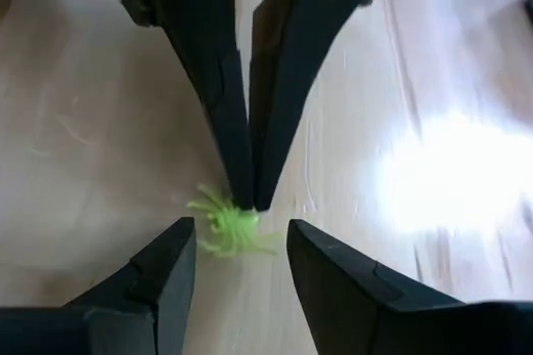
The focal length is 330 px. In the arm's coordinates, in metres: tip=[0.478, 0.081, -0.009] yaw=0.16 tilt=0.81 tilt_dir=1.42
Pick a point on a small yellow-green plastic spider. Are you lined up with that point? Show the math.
Small yellow-green plastic spider: at (234, 221)
Where the gripper would land if it went straight down: (250, 239)
Offset right in the picture ≈ -0.009 m
Offset up in the picture ≈ 0.003 m
Picture right, in the arm's axes = (cos(yaw), sin(yaw)) = (cos(0.16), sin(0.16)) = (0.987, 0.159)
Picture up, in the arm's axes = (-sin(yaw), cos(yaw)) = (-0.159, 0.987)
Move = offset right × picture right + offset up × picture up = -0.009 × (0.987, 0.159) + 0.003 × (-0.159, 0.987) = (-0.009, 0.002) m
Goal = tip + move = (0.478, 0.081) + (-0.009, 0.002) = (0.469, 0.083) m
Length of the move = √((-0.009)² + 0.002²) = 0.009 m
Lined up (within 0.02 m)? 0.009 < 0.02, so yes
